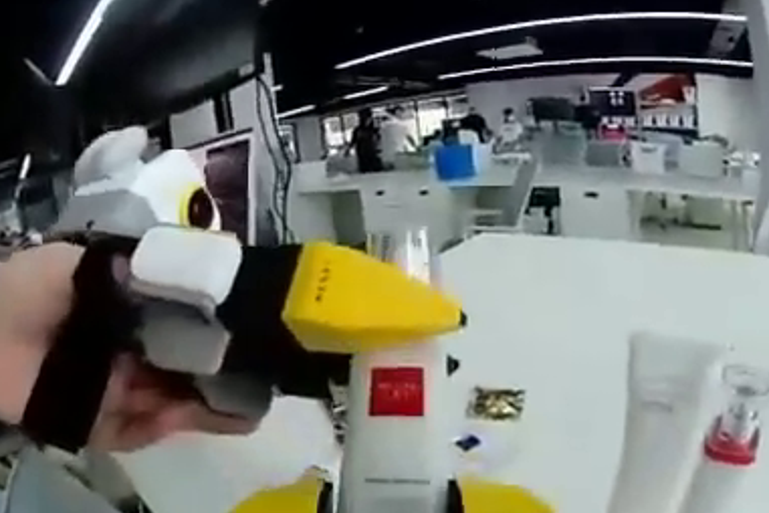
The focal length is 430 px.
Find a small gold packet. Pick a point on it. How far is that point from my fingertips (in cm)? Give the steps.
Where the fingertips would meet: at (428, 468), depth ≈ 12.8 cm
Small gold packet: at (499, 404), depth ≈ 48.6 cm
Ahead = object depth - fingertip depth = 48.6 - 12.8 = 35.8 cm
Right of the fingertips ≈ 11.6 cm
Down from the fingertips ≈ 7.6 cm
Total distance = √(ahead² + right² + down²) = √(35.8² + 11.6² + 7.6²) = 38.4 cm
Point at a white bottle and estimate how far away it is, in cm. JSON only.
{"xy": [394, 467], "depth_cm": 10.0}
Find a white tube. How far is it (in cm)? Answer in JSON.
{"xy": [654, 425], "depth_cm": 22.2}
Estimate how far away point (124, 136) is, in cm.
17.0
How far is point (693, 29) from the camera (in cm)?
360.7
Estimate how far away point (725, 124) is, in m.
3.972
